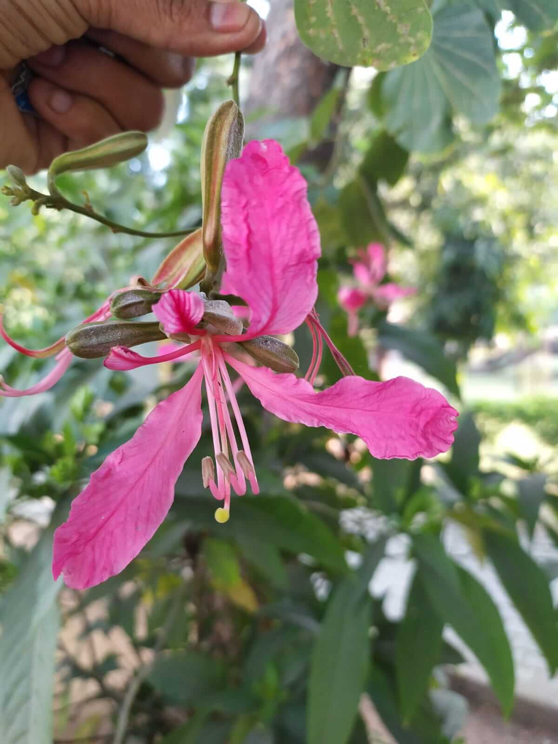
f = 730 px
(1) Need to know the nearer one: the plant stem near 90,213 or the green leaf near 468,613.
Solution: Going with the plant stem.
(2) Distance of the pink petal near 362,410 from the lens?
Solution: 16.5 centimeters or so.
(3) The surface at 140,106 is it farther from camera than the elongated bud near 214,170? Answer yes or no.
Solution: yes
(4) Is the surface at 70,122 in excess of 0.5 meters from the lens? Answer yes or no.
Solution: no
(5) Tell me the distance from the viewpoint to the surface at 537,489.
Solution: 42.0 centimeters.
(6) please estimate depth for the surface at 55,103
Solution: I'd estimate 25.5 centimeters.
